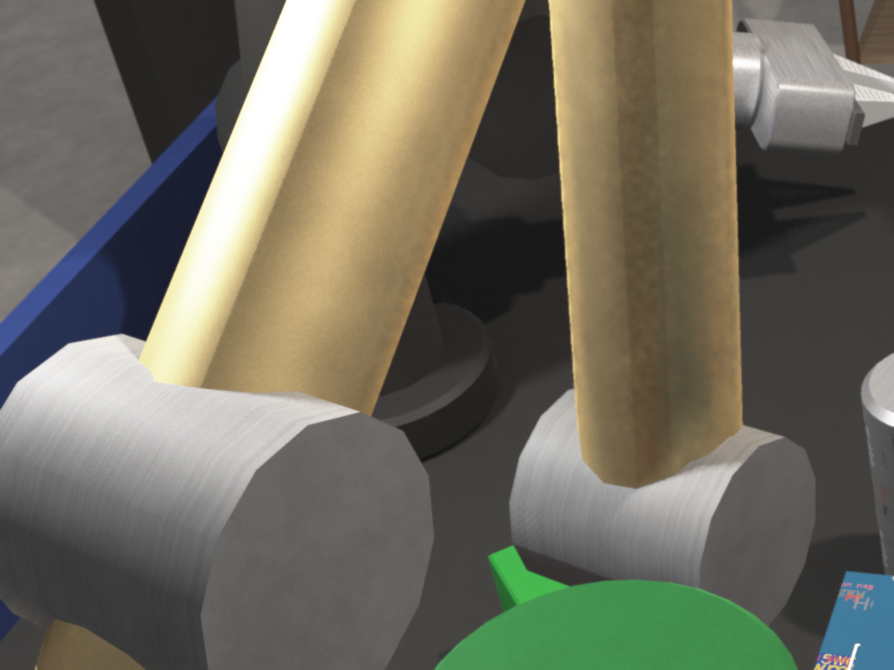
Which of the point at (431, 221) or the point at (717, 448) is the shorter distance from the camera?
The point at (431, 221).
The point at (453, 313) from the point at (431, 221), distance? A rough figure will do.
Roughly 653 mm.
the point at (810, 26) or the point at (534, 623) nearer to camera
The point at (534, 623).
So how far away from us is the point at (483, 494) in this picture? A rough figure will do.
Roughly 1112 mm.
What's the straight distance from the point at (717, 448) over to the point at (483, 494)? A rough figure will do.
Roughly 360 mm.
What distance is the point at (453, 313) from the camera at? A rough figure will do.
Roughly 1205 mm.
